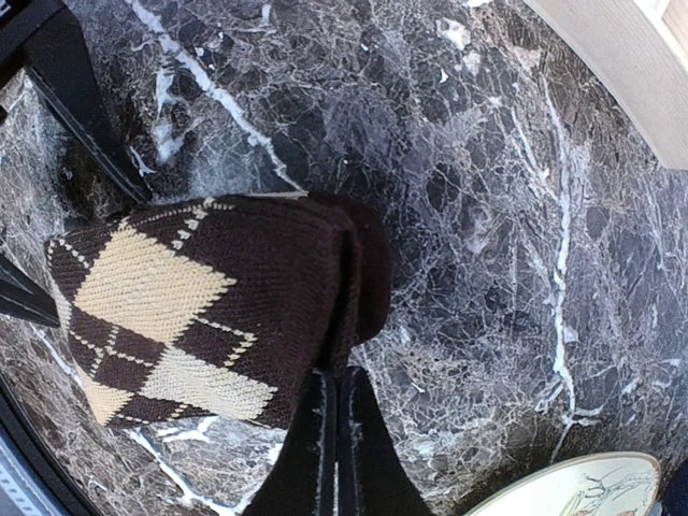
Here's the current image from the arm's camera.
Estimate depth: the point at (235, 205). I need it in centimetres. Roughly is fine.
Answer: ~7 cm
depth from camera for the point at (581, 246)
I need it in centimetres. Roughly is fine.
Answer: ~15 cm
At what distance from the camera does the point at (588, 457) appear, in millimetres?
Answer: ~148 mm
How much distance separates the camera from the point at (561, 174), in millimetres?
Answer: ~145 mm
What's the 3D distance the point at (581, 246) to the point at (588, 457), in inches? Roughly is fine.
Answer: ~5 in
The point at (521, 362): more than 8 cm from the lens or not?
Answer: Yes
